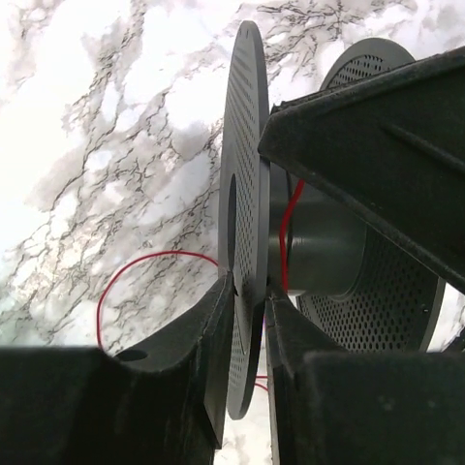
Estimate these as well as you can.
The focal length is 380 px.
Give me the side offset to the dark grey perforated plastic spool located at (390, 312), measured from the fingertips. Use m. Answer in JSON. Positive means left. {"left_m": -0.067}
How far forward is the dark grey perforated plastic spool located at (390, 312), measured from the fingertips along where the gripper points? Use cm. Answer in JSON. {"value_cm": 0.7}
